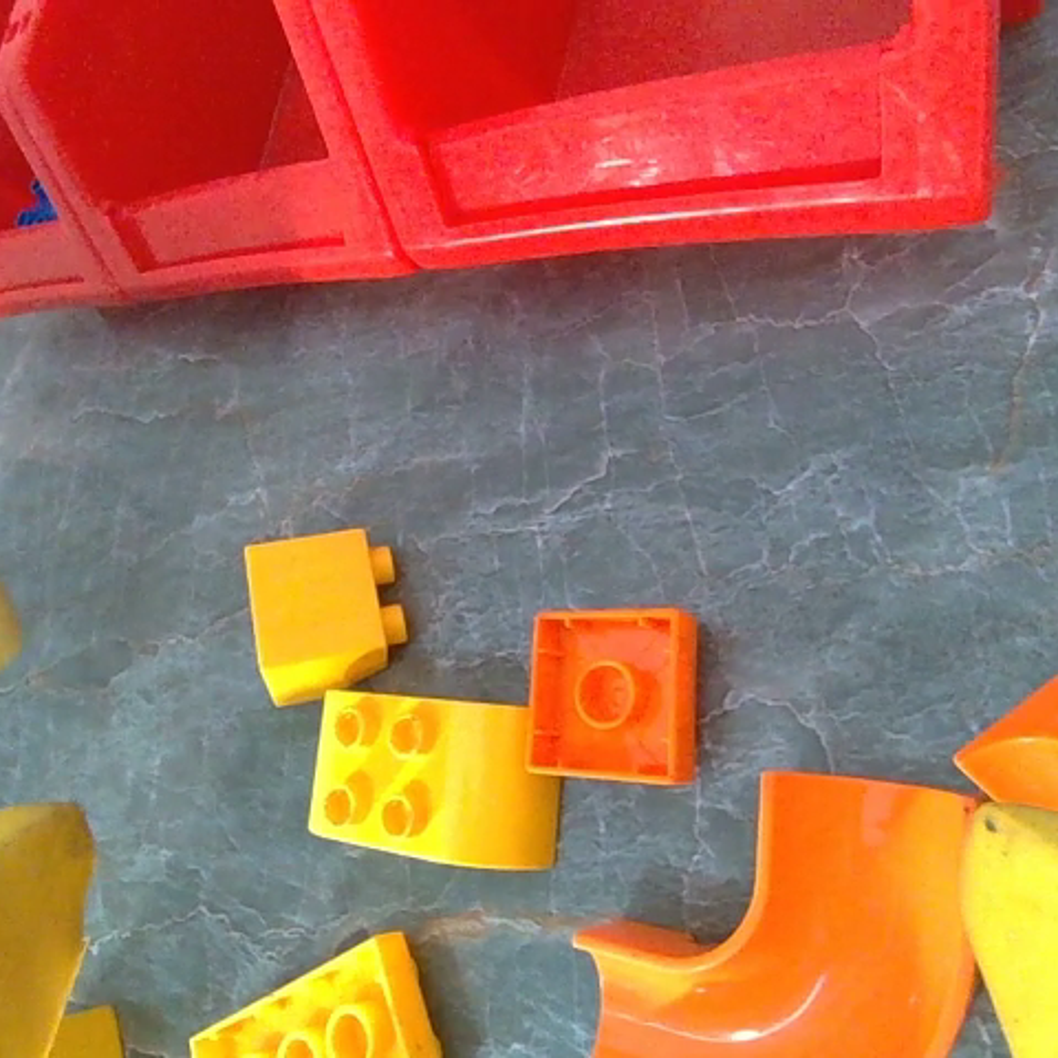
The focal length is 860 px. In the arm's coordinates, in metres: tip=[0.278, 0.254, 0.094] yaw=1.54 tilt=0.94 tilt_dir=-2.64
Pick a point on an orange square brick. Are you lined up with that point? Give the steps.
Orange square brick: pixel (611, 671)
Where the gripper would land, going straight down: (735, 830)
Error right in the picture: about -0.027 m
Error up in the picture: about 0.029 m
Picture right, in the arm's axes = (cos(yaw), sin(yaw)) = (cos(1.54), sin(1.54)) = (0.031, 1.000)
Picture up, in the arm's axes = (-sin(yaw), cos(yaw)) = (-1.000, 0.031)
Move = error right * picture right + error up * picture up = -0.027 * (0.031, 1.000) + 0.029 * (-1.000, 0.031) = (-0.030, -0.026) m
Target = tip + move = (0.278, 0.254) + (-0.030, -0.026) = (0.248, 0.228) m
Length of the move = sqrt((-0.030)^2 + (-0.026)^2) = 0.040 m
Lined up (within 0.02 m)? 0.040 >= 0.02, so no
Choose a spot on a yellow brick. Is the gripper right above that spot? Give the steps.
Yellow brick: pixel (419, 776)
Where the gripper would land, going straight down: (735, 830)
Error right in the picture: about -0.066 m
Error up in the picture: about 0.009 m
Picture right, in the arm's axes = (cos(yaw), sin(yaw)) = (cos(1.54), sin(1.54)) = (0.031, 1.000)
Picture up, in the arm's axes = (-sin(yaw), cos(yaw)) = (-1.000, 0.031)
Move = error right * picture right + error up * picture up = -0.066 * (0.031, 1.000) + 0.009 * (-1.000, 0.031) = (-0.011, -0.066) m
Target = tip + move = (0.278, 0.254) + (-0.011, -0.066) = (0.267, 0.188) m
Length of the move = sqrt((-0.011)^2 + (-0.066)^2) = 0.067 m
Lined up (within 0.02 m)? 0.067 >= 0.02, so no
